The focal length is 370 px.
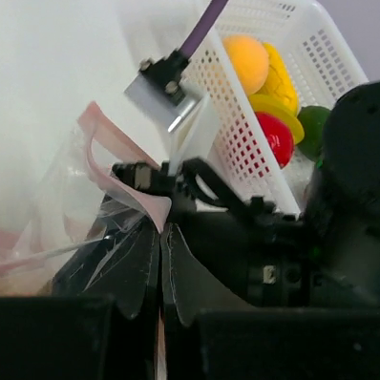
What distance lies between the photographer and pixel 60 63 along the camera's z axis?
412 millimetres

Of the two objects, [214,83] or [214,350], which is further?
[214,83]

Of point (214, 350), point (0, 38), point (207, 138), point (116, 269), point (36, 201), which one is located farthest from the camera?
point (0, 38)

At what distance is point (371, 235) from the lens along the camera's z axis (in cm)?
11.8

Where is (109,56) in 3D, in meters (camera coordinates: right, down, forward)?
(-0.100, -0.165, 0.453)

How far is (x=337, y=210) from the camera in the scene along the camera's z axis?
12.5 centimetres

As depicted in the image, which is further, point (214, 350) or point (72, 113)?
point (72, 113)

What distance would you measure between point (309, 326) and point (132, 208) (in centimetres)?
13.5

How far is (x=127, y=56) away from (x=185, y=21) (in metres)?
0.143

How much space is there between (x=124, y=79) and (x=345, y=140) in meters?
0.376

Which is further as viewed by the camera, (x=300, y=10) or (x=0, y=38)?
(x=300, y=10)

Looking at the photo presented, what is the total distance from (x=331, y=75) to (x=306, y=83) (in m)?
0.039

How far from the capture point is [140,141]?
42.8 cm

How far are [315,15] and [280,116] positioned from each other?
19.9cm

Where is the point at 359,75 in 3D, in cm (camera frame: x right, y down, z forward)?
(23.8, -16.1, 54.2)

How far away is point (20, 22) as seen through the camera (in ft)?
1.330

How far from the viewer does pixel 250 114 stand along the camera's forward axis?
0.379m

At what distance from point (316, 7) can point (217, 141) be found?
0.274m

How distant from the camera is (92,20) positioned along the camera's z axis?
1.518 ft

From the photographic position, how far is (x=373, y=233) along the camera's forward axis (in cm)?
11.7

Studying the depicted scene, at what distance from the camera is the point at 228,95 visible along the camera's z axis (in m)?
0.412

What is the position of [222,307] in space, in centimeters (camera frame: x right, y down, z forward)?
(0.6, 2.3, 7.5)

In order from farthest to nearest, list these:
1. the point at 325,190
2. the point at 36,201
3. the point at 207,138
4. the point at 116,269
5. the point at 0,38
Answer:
1. the point at 0,38
2. the point at 36,201
3. the point at 207,138
4. the point at 325,190
5. the point at 116,269
